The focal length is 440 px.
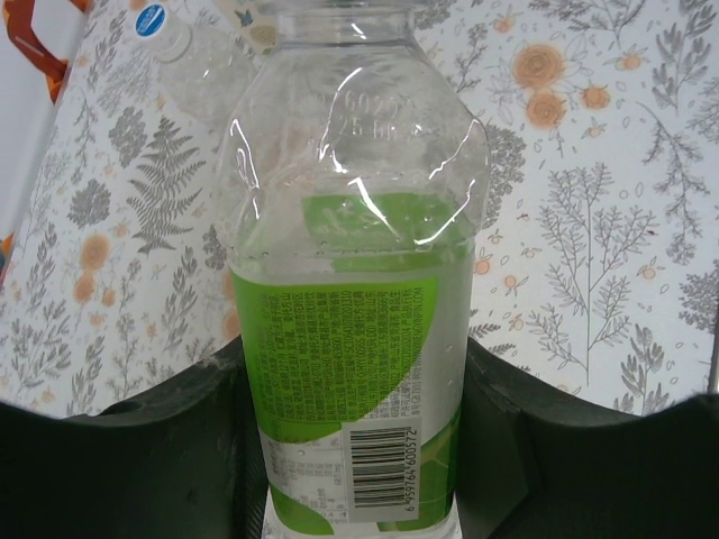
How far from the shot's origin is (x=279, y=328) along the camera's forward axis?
3.32 inches

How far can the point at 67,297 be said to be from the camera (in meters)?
0.49

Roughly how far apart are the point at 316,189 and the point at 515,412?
0.167 feet

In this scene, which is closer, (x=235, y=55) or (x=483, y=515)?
(x=483, y=515)

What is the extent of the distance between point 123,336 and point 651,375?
1.553ft

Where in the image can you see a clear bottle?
[351,258]

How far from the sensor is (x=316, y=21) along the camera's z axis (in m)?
0.08

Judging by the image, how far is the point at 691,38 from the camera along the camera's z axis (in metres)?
0.34

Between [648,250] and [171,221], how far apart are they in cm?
43.5

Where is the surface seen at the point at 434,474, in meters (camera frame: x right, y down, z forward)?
(0.018, 0.047, 0.101)

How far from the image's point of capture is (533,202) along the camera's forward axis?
35.2 cm

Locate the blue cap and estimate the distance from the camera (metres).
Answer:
[152,20], 0.291 metres

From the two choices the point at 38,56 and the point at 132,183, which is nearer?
the point at 132,183

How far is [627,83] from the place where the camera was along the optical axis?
0.35 m

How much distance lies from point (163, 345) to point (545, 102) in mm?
416

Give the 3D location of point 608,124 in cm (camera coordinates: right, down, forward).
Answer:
(20.0, -11.6, 34.5)

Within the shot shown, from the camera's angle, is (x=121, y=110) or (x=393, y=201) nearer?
(x=393, y=201)

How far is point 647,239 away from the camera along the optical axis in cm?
32.3

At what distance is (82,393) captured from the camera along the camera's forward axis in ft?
1.50
